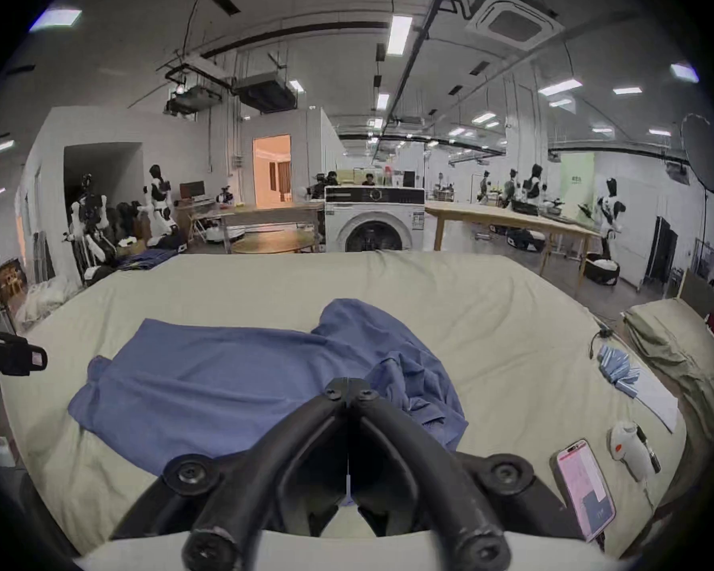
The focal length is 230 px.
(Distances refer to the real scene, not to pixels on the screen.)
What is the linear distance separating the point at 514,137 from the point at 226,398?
7.42 meters

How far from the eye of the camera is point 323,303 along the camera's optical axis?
547mm

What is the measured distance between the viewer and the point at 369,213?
126.4 centimetres

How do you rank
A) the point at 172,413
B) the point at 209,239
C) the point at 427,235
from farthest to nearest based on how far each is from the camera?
the point at 209,239, the point at 427,235, the point at 172,413

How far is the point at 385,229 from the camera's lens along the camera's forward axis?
4.366 feet

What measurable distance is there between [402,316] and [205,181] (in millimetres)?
6589

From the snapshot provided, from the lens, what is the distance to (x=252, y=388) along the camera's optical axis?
0.29m

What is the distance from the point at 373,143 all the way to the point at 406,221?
7.19 metres

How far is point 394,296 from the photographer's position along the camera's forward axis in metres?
0.58

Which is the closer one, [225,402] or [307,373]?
[225,402]

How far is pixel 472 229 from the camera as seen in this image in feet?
15.36

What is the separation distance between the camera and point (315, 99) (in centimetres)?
636.5

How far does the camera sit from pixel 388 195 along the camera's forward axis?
122.2cm

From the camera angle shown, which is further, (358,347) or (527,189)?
(527,189)

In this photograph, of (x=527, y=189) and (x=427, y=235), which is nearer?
(x=427, y=235)

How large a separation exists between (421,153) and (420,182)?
3.385 feet

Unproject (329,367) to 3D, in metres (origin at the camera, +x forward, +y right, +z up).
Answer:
(0.331, -0.041, -0.125)

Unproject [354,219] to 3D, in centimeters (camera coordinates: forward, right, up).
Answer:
(128.4, -1.5, 38.3)

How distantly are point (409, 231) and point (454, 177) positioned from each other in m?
6.93

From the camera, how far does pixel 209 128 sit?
4.23m

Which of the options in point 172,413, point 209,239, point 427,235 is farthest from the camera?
point 209,239

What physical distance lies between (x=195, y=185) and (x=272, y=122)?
2.73 m

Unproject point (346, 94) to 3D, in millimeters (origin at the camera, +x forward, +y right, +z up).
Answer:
(6273, -307, 6880)
